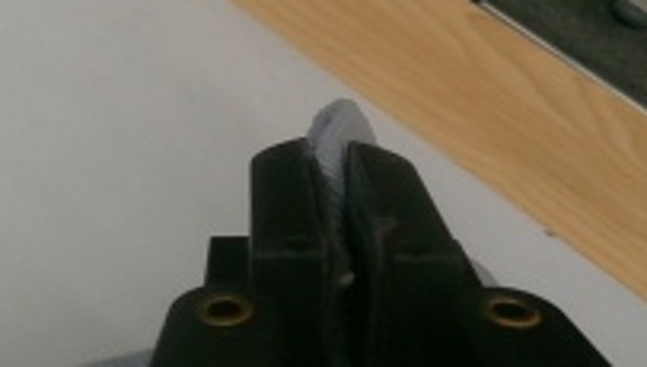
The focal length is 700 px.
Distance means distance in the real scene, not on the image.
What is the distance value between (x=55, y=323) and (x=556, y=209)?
19.3 centimetres

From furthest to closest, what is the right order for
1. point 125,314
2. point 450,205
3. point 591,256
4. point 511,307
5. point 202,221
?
1. point 591,256
2. point 450,205
3. point 202,221
4. point 125,314
5. point 511,307

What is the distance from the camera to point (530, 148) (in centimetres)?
29.8

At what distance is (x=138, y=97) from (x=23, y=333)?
0.311ft

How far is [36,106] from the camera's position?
0.243 metres

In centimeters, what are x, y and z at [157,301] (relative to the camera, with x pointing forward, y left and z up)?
(21.6, 5.3, -3.7)

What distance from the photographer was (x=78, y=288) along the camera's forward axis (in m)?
0.213

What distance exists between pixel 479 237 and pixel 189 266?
0.101 metres

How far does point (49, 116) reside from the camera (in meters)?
0.242

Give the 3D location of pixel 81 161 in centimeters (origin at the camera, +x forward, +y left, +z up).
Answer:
(23.6, 8.5, 0.8)

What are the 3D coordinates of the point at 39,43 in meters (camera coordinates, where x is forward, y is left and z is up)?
(0.258, 0.110, 0.054)

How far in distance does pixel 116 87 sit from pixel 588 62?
3.640 feet

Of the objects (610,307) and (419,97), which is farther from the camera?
(419,97)

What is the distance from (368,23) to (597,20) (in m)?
1.080

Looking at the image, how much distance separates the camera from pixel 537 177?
291 mm

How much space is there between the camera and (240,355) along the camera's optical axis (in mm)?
66

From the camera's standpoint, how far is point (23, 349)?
201mm

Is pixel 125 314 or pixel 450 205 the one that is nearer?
pixel 125 314

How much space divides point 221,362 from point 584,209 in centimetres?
24.9

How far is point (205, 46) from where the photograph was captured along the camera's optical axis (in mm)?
270

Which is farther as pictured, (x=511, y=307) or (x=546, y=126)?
(x=546, y=126)

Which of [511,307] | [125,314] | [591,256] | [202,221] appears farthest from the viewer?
[591,256]

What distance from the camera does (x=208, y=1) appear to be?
28.3 centimetres
